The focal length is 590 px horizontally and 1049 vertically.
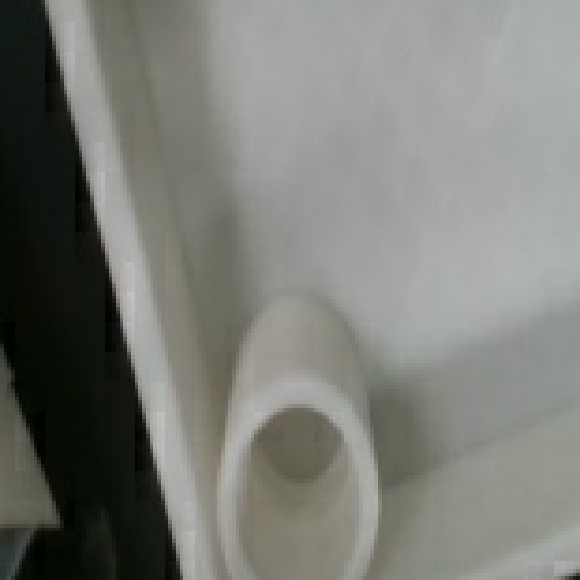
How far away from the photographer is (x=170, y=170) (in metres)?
0.129

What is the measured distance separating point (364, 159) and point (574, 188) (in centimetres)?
4.8

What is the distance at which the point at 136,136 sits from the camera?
0.373 feet

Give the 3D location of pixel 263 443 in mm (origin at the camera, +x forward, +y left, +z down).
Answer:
(143, 6, 21)

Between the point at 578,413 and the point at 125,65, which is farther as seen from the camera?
the point at 578,413

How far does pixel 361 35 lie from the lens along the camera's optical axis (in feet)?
0.406

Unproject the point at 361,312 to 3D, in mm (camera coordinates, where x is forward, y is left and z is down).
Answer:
(136, -16, 3)

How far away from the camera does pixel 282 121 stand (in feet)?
0.417

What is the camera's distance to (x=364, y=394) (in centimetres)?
12.8

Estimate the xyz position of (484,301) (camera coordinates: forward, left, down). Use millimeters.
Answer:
(135, -45, 1)

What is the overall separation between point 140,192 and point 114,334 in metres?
0.037

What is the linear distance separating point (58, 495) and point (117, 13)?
0.072 metres

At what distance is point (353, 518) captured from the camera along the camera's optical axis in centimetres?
12.0

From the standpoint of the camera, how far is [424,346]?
13.7 cm

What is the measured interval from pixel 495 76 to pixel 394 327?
3.9 centimetres

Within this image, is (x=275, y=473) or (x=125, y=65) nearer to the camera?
(x=125, y=65)

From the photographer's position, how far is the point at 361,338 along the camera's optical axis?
137mm

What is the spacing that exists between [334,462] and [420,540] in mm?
22

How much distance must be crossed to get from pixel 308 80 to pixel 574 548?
0.249 ft

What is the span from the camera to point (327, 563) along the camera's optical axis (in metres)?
0.123
